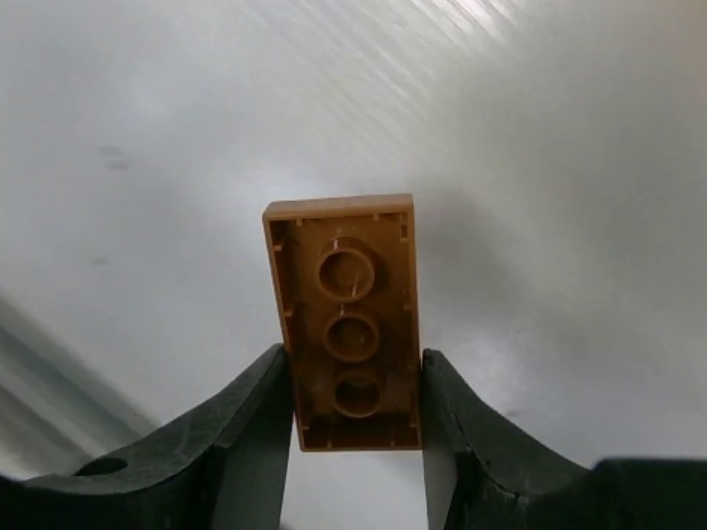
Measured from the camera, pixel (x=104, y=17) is 0.190 m away.
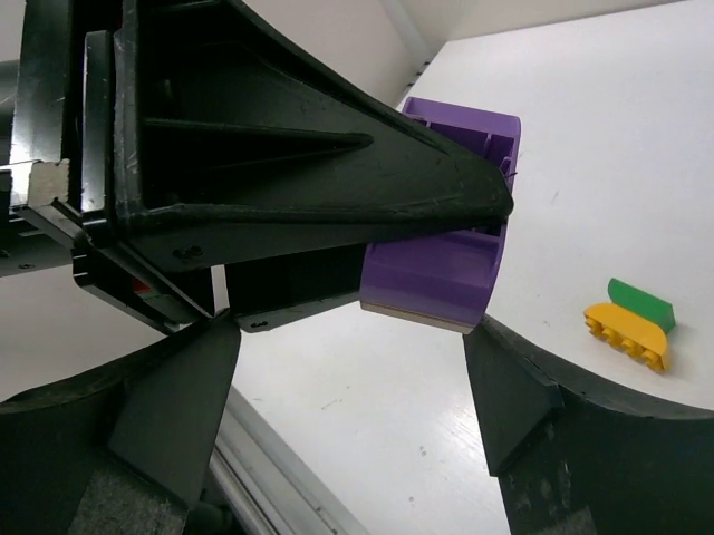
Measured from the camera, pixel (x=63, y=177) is 0.079 m away.
